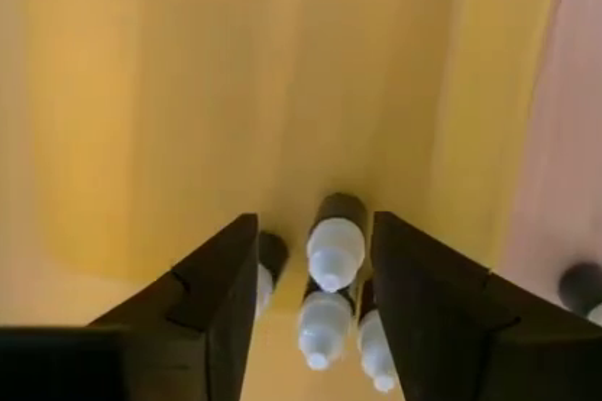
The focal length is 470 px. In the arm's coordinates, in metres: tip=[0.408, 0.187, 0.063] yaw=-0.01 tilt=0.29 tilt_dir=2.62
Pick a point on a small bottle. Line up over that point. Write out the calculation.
Small bottle: at (337, 235)
Going straight down, the gripper lands at: (351, 167)
Offset right in the picture ≈ 0.000 m
Offset up in the picture ≈ -0.012 m
Picture right, in the arm's axes = (cos(yaw), sin(yaw)) = (cos(-0.01), sin(-0.01)) = (1.000, -0.010)
Picture up, in the arm's axes = (-sin(yaw), cos(yaw)) = (0.010, 1.000)
Move = offset right * picture right + offset up * picture up = 0.000 * (1.000, -0.010) + (-0.012) * (0.010, 1.000) = (0.000, -0.012) m
Goal = tip + move = (0.408, 0.187) + (0.000, -0.012) = (0.408, 0.175) m
Distance to move = sqrt(0.000^2 + (-0.012)^2) = 0.012 m
Already lined up (within 0.02 m)? 0.012 < 0.02, so yes
